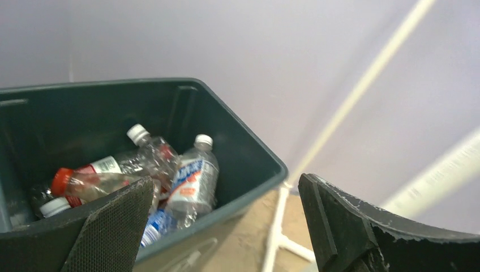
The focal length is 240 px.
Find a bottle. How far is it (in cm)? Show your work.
Pixel: (191, 201)
Endpoints: (174, 176), (215, 188)
Span in pixels = sqrt((215 - 174)^2 + (188 - 176)^2) = 43 px
Physical span: about 6.9 cm
Distance from the camera = focal length * physical span / span in pixels = 240 * 6.9 / 43 = 38.5 cm
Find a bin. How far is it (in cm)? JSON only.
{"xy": [67, 121], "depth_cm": 32.4}
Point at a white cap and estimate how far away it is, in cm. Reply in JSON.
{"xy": [55, 206], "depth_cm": 33.9}
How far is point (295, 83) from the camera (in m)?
0.62
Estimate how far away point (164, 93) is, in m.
0.42
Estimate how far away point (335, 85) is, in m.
0.62
